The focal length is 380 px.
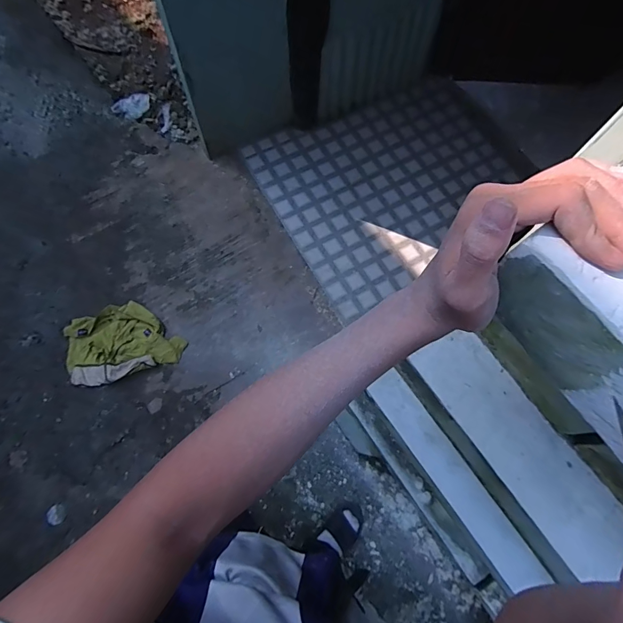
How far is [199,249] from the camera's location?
1.75m

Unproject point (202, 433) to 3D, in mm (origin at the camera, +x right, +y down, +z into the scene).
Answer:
(-82, 92, 285)

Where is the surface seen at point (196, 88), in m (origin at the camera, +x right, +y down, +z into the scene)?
(-0.464, -0.898, 1.523)

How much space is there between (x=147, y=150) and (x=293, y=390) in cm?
207.6

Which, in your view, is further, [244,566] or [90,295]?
[90,295]

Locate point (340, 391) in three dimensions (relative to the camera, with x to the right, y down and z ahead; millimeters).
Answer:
(20, 57, 268)

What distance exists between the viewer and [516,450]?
0.43 metres

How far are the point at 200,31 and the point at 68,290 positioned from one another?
1.17 m

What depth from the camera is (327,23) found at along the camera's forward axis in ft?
4.92

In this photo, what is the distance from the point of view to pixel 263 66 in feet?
5.82

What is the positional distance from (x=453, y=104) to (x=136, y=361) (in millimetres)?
2027

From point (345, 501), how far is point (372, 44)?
1928 millimetres

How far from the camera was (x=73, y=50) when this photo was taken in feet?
6.71

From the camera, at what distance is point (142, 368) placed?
1.53 m

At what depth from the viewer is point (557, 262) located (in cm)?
19.9

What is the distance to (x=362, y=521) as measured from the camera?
134.3 centimetres

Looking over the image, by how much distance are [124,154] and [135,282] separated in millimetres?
738

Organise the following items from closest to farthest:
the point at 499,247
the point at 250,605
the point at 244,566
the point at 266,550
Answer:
the point at 499,247, the point at 250,605, the point at 244,566, the point at 266,550

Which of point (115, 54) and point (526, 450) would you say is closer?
point (526, 450)

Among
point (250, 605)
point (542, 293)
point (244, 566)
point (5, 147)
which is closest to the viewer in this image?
point (542, 293)

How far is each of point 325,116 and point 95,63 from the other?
1.34 metres

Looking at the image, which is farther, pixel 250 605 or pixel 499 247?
pixel 250 605

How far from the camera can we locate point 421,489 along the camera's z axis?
92.7 cm
